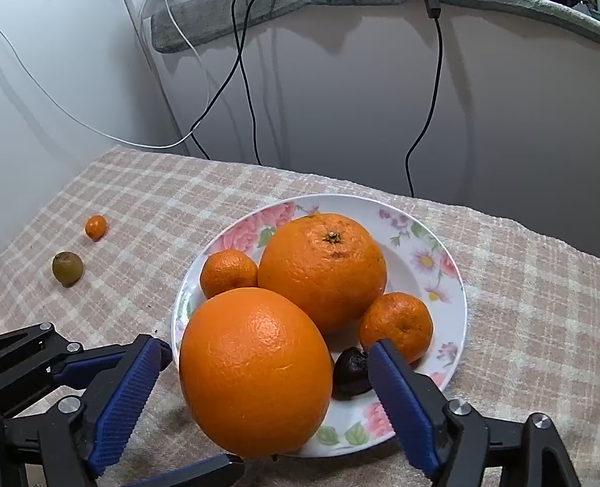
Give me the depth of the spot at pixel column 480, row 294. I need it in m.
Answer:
0.202
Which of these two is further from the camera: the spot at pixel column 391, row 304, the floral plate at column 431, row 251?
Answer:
floral plate at column 431, row 251
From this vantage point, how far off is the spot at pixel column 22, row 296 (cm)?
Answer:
25.5
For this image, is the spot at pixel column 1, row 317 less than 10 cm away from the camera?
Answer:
no
